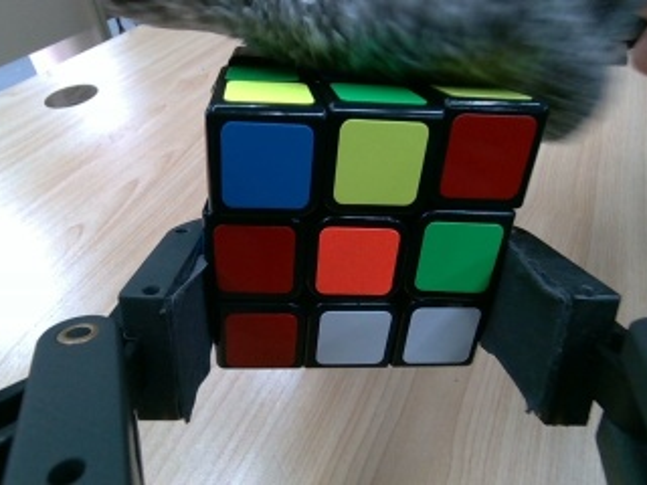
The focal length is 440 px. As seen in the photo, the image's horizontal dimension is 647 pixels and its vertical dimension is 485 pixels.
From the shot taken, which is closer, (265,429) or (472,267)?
(472,267)

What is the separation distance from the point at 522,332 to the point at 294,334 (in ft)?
0.145

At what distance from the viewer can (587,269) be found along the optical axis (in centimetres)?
22.0

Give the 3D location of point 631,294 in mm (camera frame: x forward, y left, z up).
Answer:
(208, -141, -24)

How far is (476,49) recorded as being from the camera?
0.260 ft

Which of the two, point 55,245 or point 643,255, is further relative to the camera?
point 55,245

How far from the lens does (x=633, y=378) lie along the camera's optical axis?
6.5 centimetres

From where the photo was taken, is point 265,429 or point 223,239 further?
point 265,429

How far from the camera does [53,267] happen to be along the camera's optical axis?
23.4 cm

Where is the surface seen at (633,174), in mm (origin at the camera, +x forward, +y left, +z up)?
(273, -186, 41)

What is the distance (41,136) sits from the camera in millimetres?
345

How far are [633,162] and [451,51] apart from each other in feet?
0.869

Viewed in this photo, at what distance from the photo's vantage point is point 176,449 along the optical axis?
16.2cm

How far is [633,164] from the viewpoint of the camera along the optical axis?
0.281 m

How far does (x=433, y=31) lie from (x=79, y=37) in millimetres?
1926

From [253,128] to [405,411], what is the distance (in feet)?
0.447

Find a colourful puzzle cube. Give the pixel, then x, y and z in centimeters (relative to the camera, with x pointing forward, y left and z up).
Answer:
(362, 219), at (8.2, -0.7, 0.4)

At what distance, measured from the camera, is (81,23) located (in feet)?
5.163
